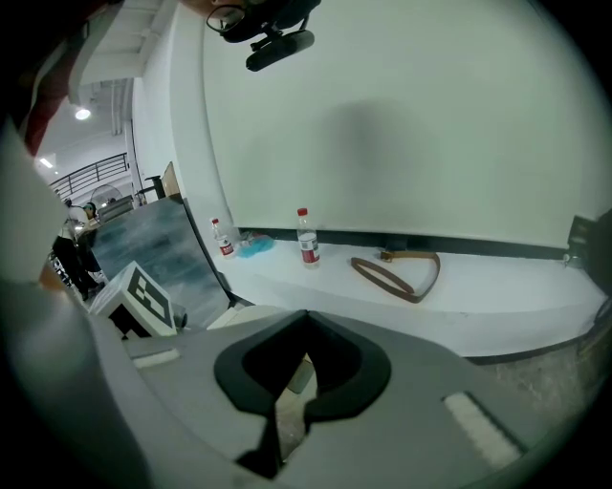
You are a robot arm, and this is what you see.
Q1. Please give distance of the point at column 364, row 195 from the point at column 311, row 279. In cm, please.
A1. 33.5 centimetres

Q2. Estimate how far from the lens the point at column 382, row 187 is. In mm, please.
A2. 399 millimetres

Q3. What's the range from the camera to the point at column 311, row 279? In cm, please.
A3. 49.1 centimetres

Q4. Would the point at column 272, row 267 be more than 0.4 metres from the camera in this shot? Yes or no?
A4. yes

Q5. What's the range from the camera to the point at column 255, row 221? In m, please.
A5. 0.747 metres

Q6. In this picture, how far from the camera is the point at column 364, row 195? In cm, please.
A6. 43.6 centimetres

